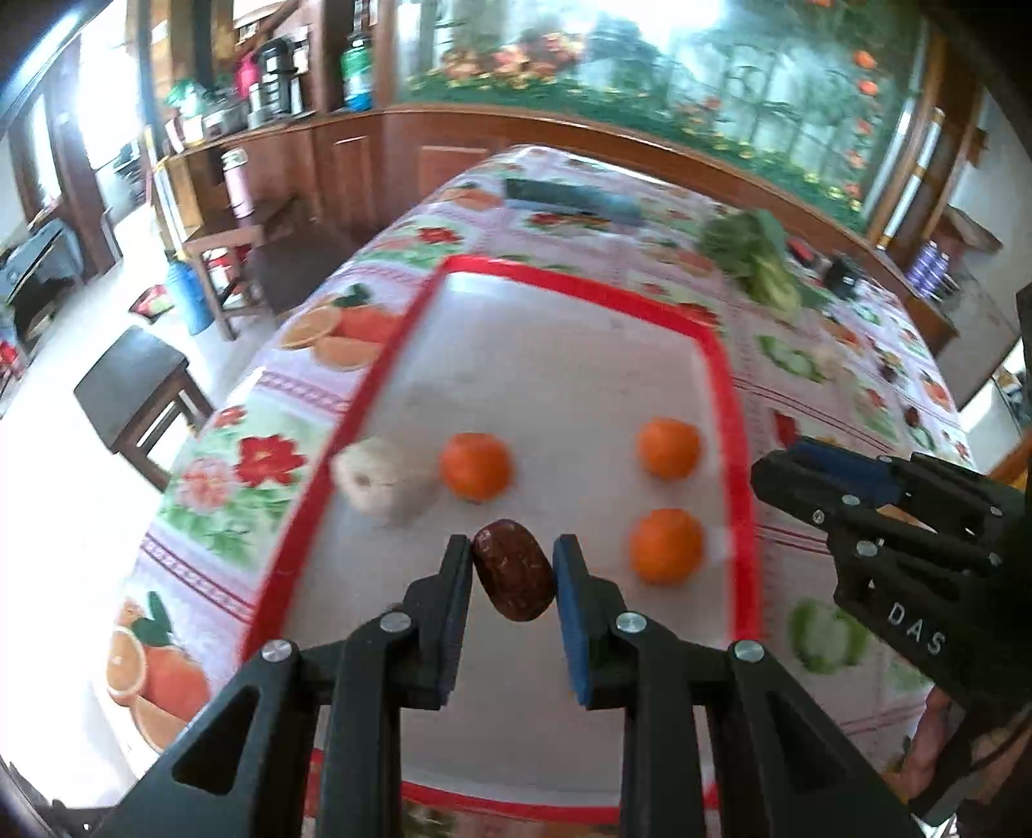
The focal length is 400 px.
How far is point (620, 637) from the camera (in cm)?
7.5
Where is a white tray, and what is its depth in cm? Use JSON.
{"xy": [559, 365], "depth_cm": 24.7}
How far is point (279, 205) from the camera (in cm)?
99.0
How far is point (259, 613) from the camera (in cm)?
12.3
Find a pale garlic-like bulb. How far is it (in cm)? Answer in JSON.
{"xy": [384, 480], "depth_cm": 15.4}
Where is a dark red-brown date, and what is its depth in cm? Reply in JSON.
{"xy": [514, 570], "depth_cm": 11.2}
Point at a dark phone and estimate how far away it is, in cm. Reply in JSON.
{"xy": [567, 196], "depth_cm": 39.6}
